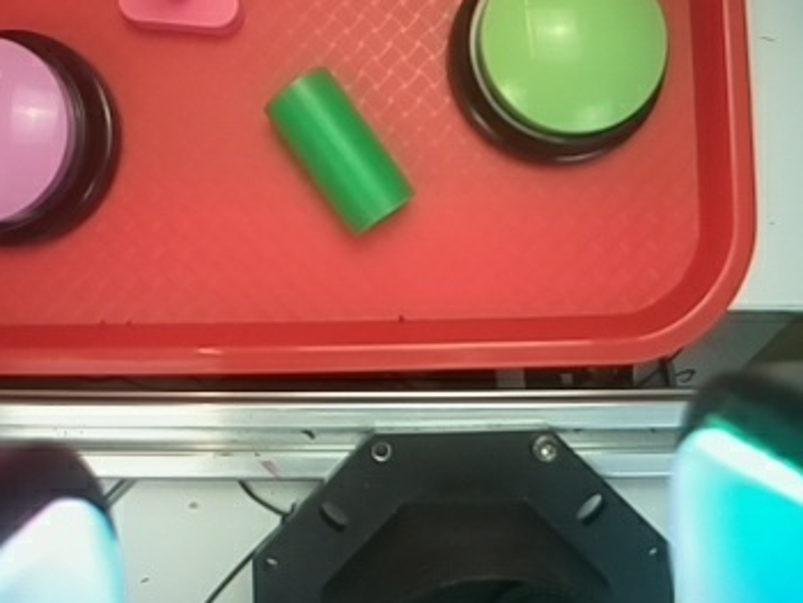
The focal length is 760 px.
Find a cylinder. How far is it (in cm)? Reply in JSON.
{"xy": [338, 147], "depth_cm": 27.4}
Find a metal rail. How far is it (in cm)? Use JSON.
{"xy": [230, 423], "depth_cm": 28.5}
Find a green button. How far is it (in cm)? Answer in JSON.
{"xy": [572, 44], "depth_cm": 26.7}
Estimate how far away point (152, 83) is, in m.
0.300
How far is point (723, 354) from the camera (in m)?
0.302
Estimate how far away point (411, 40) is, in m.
0.304
